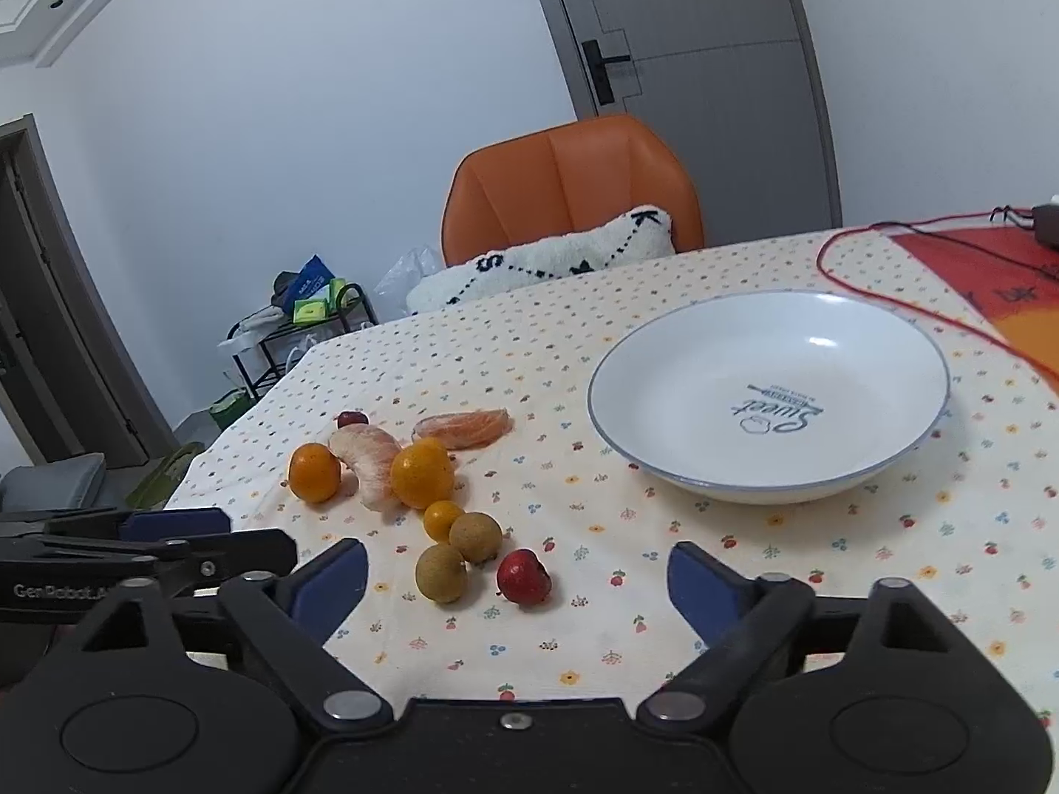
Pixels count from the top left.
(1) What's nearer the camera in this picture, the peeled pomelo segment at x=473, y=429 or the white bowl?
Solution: the white bowl
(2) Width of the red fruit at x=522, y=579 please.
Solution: 22 mm
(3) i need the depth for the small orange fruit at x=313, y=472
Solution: 361 mm
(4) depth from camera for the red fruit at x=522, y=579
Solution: 240 mm
